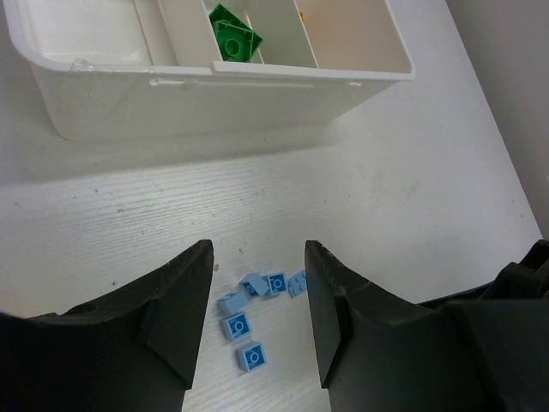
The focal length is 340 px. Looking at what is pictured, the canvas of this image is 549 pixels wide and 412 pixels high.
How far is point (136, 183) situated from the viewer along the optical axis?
23.8 cm

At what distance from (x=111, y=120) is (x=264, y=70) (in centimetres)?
9.9

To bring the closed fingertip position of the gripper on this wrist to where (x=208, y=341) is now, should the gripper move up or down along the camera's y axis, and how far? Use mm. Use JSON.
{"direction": "down", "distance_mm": 75}

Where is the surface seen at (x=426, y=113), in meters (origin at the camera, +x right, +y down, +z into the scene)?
(0.211, -0.136, 0.468)

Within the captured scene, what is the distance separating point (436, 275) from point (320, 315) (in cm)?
32.7

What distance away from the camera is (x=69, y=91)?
0.529 feet

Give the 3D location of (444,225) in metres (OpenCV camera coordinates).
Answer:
(0.211, 0.018, 0.418)

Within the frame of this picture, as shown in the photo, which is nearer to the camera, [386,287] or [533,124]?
[386,287]

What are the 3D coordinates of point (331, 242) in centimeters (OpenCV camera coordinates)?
(5.2, 3.0, 31.5)

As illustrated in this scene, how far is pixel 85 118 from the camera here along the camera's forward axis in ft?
0.633

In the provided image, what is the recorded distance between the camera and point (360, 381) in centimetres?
6.6

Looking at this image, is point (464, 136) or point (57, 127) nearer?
point (57, 127)

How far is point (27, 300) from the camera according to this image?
0.189 metres

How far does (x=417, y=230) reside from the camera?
387 mm

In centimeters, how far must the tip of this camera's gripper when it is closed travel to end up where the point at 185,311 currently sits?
5.3

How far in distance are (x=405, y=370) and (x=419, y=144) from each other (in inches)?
17.21

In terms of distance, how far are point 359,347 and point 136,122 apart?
0.204 meters

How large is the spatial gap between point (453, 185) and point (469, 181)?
0.155 feet

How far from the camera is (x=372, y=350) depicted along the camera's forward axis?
2.05 inches

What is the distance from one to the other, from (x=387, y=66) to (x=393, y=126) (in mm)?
122

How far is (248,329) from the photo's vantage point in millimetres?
241

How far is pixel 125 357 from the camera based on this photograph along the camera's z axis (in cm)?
6.3

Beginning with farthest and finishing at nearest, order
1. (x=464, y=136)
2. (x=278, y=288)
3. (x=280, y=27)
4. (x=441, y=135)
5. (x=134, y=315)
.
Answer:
(x=464, y=136), (x=441, y=135), (x=280, y=27), (x=278, y=288), (x=134, y=315)

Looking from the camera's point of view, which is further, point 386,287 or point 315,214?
point 386,287

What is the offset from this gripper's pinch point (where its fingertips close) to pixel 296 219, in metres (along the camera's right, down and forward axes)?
(0.024, -0.009, 0.152)

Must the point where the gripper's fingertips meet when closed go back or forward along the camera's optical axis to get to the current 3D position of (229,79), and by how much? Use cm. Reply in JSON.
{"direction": "forward", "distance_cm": 4.6}

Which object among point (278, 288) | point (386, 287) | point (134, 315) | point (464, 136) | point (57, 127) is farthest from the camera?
point (464, 136)
